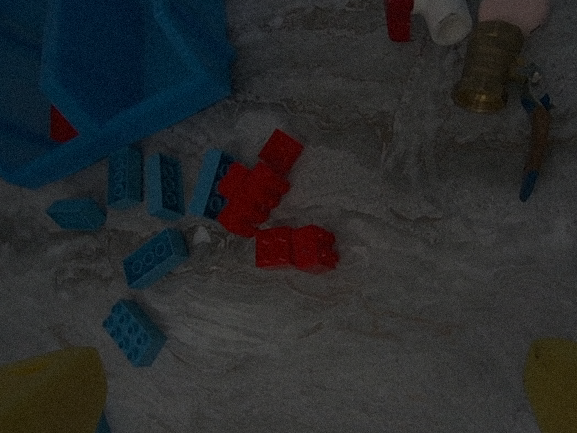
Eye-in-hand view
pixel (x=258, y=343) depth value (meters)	0.362
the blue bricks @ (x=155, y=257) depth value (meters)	0.415
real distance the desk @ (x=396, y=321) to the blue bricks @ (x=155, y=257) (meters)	0.232
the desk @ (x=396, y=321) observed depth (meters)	0.309
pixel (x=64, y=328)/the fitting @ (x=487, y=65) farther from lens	pixel (x=64, y=328)
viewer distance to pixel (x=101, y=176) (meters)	0.525
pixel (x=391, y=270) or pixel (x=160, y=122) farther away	pixel (x=160, y=122)
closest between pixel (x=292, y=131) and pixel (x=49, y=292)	pixel (x=292, y=131)
